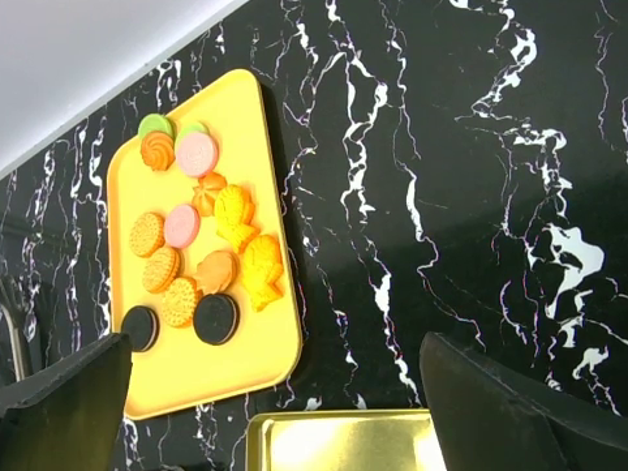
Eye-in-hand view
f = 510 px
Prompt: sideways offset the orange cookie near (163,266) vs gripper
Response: Lining my fingers up with the orange cookie near (163,266) takes a sideways move of 4.3 inches left.

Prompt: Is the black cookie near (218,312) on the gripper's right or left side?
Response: Horizontally, the black cookie near (218,312) is offset from the gripper to the left.

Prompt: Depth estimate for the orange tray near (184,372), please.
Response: Measured from the camera, the orange tray near (184,372) is 18.5 inches away.

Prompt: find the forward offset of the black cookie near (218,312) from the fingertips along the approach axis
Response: In the gripper's forward direction, the gap from the tips to the black cookie near (218,312) measures 7.3 inches.

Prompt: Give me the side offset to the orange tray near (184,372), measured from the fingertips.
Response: Laterally, the orange tray near (184,372) lies away from the gripper tips by 3.4 inches left.

